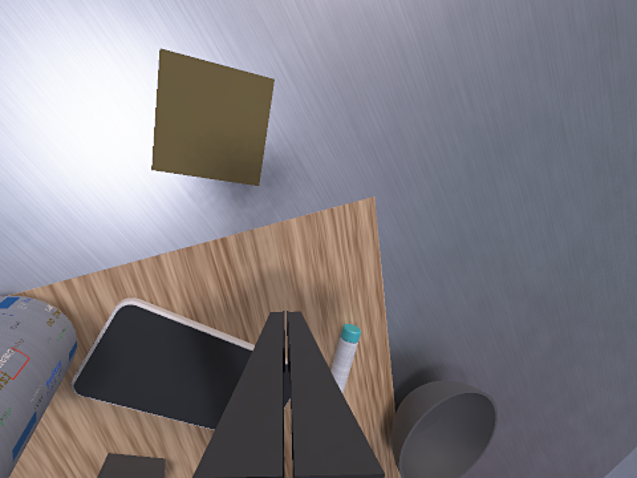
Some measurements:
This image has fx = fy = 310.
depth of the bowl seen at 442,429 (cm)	35.3
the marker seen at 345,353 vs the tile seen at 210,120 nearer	tile
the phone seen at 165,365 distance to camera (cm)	21.0
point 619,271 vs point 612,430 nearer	point 619,271
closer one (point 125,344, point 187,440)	point 125,344
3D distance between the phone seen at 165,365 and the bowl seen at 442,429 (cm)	30.5
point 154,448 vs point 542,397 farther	point 542,397
